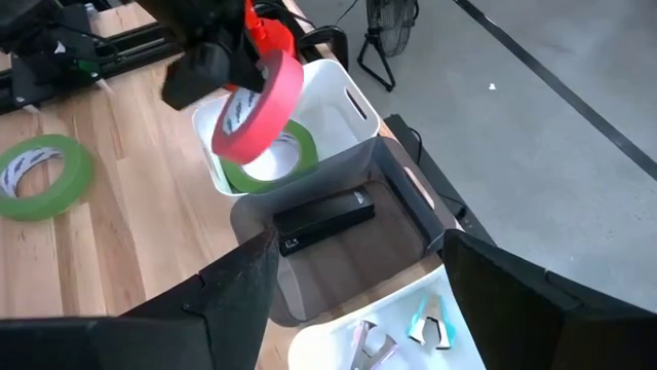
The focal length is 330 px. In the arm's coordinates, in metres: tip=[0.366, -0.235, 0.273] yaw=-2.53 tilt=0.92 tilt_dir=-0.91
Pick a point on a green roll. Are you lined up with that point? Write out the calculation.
Green roll: at (304, 154)
Spot straight below the gripper: (358, 342)
Gap right in the picture ≈ -0.063 m
Gap up in the picture ≈ 0.217 m
Picture right, in the arm's axes = (cos(yaw), sin(yaw)) = (cos(-2.53), sin(-2.53)) = (-0.819, -0.574)
Picture up, in the arm's axes = (-sin(yaw), cos(yaw)) = (0.574, -0.819)
Move = gap right × picture right + gap up × picture up = -0.063 × (-0.819, -0.574) + 0.217 × (0.574, -0.819) = (0.176, -0.142) m
New position = tip + move = (0.366, -0.235) + (0.176, -0.142) = (0.542, -0.377) m
Distance to move = √(0.176² + (-0.142)²) = 0.226 m
Lined up (within 0.02 m)? 0.226 ≥ 0.02, so no
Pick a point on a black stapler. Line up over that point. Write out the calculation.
Black stapler: at (323, 222)
Spot straight below the gripper: (358, 342)
Gap right in the picture ≈ -0.035 m
Gap up in the picture ≈ 0.117 m
Picture right, in the arm's axes = (cos(yaw), sin(yaw)) = (cos(-2.53), sin(-2.53)) = (-0.819, -0.574)
Picture up, in the arm's axes = (-sin(yaw), cos(yaw)) = (0.574, -0.819)
Move = gap right × picture right + gap up × picture up = -0.035 × (-0.819, -0.574) + 0.117 × (0.574, -0.819) = (0.096, -0.076) m
New position = tip + move = (0.366, -0.235) + (0.096, -0.076) = (0.462, -0.311) m
Distance to move = √(0.096² + (-0.076)²) = 0.122 m
Lined up already (within 0.02 m)? 0.122 ≥ 0.02, so no
